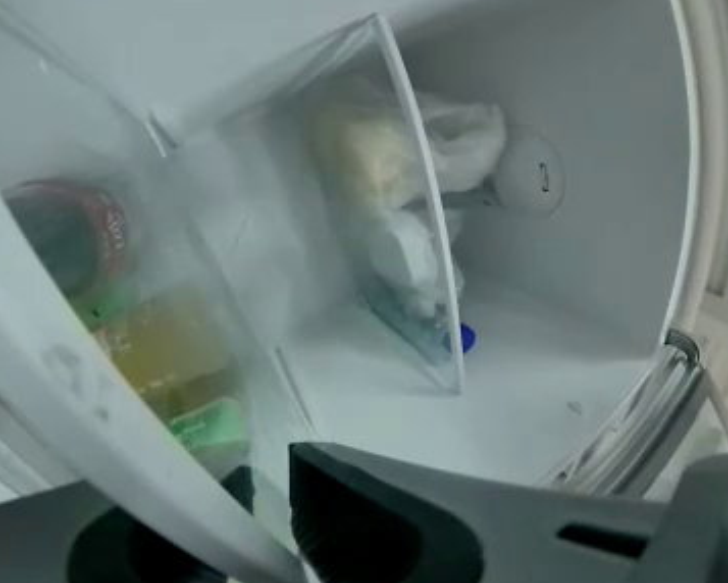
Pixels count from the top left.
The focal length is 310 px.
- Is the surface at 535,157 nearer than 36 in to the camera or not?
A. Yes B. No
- A.
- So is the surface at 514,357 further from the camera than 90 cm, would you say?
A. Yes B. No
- B.
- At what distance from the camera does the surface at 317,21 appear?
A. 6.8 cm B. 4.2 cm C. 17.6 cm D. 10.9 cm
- C.
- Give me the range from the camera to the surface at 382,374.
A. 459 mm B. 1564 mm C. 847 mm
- A.
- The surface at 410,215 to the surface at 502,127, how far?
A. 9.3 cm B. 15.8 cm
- B.
